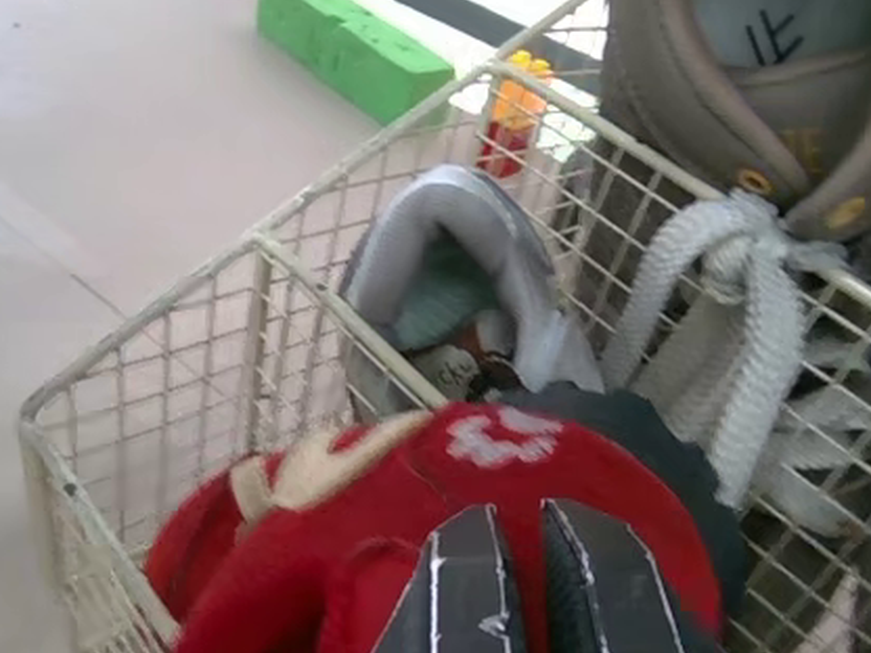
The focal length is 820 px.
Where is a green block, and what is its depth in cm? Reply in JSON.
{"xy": [359, 55], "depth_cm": 55.7}
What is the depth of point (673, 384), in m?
0.181
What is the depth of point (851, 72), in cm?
16.3
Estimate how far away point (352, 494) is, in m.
0.120
